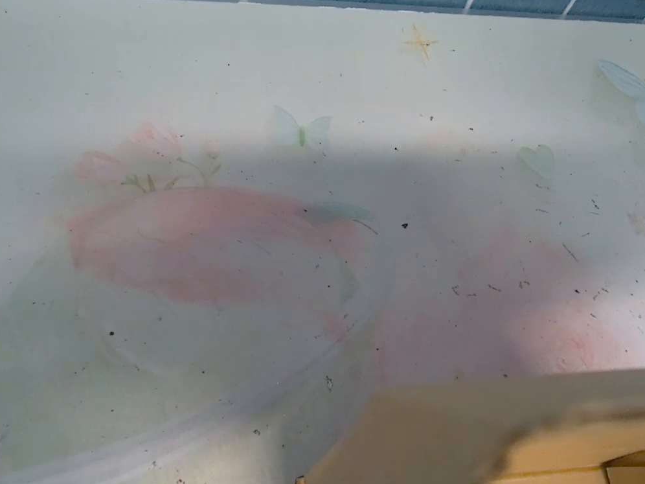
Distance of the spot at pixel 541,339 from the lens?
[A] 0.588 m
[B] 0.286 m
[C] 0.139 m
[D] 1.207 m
B
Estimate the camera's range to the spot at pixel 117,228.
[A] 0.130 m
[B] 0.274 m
B
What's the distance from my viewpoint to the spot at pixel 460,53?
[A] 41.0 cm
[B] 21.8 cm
A
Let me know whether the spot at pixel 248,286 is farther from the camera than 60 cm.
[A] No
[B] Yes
A
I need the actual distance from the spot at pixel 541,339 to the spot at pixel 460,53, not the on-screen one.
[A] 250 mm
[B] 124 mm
A
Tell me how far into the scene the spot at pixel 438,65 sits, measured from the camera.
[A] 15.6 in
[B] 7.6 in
A
